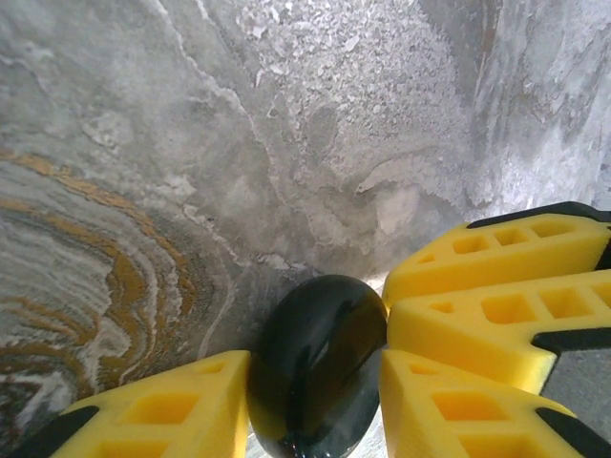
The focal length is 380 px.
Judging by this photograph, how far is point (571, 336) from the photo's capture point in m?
0.073

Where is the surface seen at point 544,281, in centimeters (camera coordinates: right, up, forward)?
(5.7, -1.3, 9.0)

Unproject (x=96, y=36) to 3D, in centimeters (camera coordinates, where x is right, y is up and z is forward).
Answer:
(-3.2, 2.9, 5.6)

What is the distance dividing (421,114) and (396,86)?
0.062 feet

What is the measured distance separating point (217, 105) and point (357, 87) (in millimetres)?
44

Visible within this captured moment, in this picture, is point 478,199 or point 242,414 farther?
point 478,199

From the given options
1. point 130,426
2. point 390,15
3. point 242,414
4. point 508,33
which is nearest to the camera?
point 130,426

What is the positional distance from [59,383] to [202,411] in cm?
2.6

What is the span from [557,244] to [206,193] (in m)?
0.094

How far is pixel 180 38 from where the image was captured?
0.065 meters

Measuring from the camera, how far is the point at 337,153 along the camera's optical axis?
10.1 cm

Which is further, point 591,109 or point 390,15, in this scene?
point 591,109

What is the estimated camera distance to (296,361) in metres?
0.081

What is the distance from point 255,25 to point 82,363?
7.2 cm

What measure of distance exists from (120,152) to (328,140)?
2.04 inches

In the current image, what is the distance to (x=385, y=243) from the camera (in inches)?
5.16

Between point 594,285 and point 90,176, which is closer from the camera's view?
point 90,176

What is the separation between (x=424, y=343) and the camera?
92 mm

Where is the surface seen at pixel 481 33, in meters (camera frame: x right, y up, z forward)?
(0.067, 0.076, 0.144)

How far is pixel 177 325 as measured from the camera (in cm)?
7.9

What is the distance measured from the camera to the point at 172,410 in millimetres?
68

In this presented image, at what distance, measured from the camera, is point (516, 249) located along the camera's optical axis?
10.6 centimetres

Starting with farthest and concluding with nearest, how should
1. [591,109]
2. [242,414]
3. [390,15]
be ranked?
[591,109], [390,15], [242,414]
